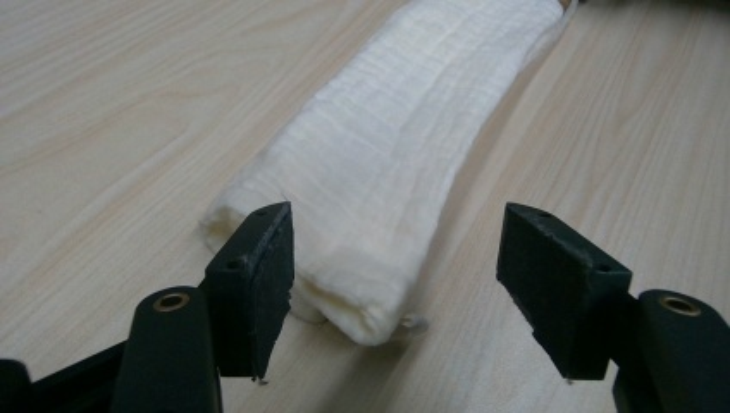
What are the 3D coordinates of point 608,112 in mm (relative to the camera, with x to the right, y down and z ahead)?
(131, -51, 199)

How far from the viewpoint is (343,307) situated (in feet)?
0.437

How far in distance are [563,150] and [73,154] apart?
0.721ft

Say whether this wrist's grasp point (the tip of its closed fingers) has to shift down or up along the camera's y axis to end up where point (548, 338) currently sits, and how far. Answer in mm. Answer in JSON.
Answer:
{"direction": "down", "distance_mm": 21}

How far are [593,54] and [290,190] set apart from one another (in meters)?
0.200

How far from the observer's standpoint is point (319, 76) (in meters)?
0.189

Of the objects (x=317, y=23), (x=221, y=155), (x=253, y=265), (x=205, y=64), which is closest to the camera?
(x=253, y=265)

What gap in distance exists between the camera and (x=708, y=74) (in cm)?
22.4

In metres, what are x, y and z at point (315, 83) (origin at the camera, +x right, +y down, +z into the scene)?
(-0.025, -0.062, 0.187)

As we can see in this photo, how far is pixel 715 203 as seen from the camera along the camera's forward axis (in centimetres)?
17.6

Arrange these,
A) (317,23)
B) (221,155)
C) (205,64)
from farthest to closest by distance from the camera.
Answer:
(317,23) → (205,64) → (221,155)

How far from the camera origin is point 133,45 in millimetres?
186

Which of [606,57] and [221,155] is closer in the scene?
[221,155]

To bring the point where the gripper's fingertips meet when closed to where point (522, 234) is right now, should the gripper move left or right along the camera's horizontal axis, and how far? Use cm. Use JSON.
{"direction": "right", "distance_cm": 2.8}

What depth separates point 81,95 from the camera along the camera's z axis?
167 millimetres

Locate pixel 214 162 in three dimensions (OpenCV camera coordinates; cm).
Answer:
(-6.4, -1.9, 15.8)

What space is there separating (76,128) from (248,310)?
14.8 cm

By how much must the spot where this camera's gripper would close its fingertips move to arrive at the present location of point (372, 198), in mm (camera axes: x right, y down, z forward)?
(-6, -11, 44)

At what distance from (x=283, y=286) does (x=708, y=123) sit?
24.6cm

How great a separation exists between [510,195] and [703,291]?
8.5 centimetres

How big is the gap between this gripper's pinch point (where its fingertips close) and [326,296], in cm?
4.0

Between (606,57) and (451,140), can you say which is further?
(606,57)

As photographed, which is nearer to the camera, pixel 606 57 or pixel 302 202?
pixel 302 202

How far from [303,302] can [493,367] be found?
0.070 metres

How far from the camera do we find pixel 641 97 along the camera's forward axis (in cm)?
20.8

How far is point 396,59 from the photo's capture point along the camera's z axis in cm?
20.1

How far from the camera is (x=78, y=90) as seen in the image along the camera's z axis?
16.9 centimetres
